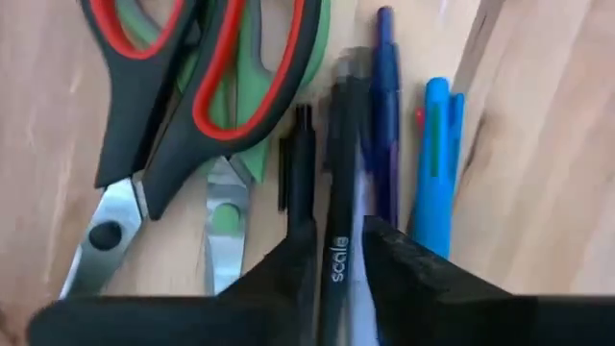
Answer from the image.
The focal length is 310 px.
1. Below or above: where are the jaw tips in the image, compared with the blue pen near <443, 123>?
below
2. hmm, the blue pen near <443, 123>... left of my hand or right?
right
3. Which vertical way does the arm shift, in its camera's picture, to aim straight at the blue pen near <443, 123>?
up
